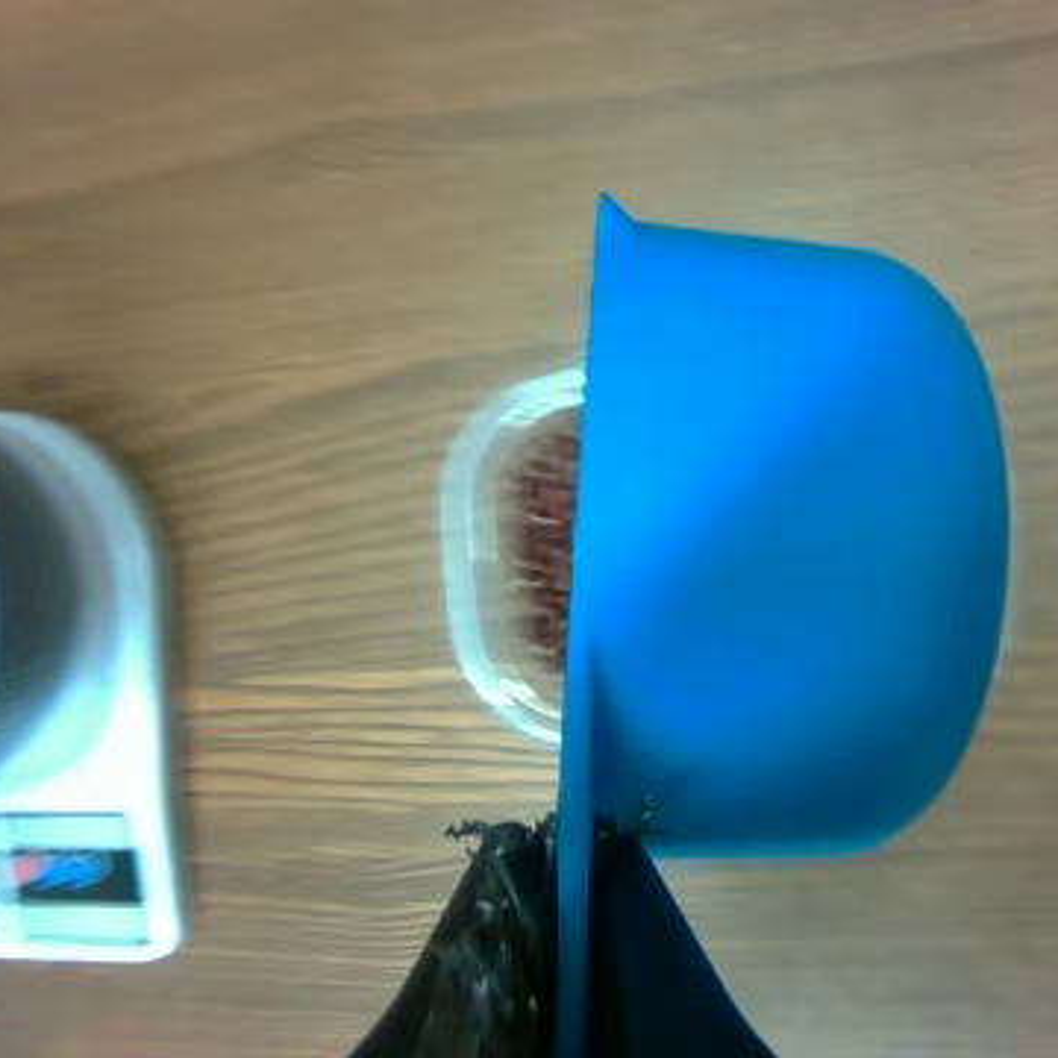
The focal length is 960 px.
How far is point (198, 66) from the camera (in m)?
0.388
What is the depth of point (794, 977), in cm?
33.4
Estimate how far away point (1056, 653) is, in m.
0.317
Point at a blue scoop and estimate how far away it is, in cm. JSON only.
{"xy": [792, 518], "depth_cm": 9.9}
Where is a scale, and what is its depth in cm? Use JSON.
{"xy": [36, 877], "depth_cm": 37.8}
